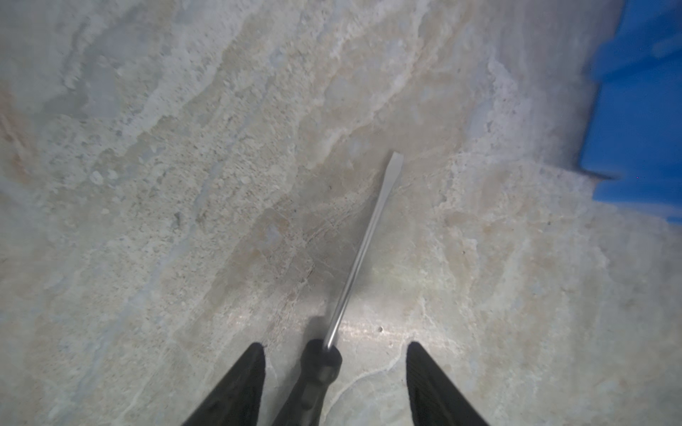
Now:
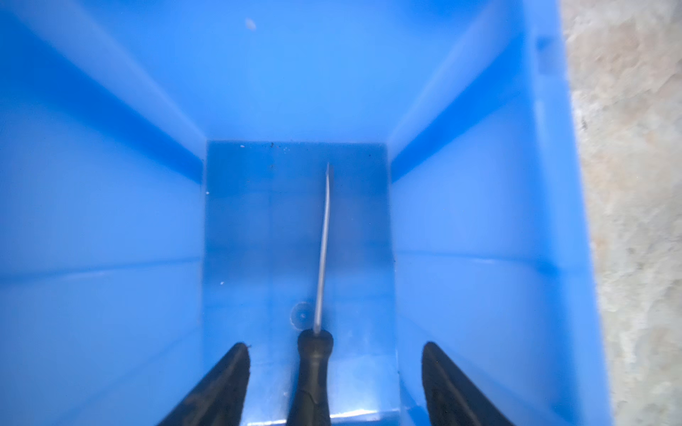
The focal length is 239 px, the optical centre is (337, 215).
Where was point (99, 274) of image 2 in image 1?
out of view
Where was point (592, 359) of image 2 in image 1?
out of view
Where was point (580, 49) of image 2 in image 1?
out of view
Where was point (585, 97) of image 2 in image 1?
out of view
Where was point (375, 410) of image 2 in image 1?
out of view
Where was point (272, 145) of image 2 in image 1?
out of view
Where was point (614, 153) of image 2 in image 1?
out of view
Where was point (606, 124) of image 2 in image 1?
out of view
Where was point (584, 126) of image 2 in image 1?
out of view
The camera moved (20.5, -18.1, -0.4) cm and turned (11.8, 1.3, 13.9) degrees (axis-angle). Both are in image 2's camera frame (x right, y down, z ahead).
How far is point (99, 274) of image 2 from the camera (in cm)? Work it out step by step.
Same point in image 1: out of view, so can't triangulate
Depth by eye ~ 8.2 cm
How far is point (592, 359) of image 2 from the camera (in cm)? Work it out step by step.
Same point in image 1: out of view, so can't triangulate
Depth by eye ~ 5.6 cm
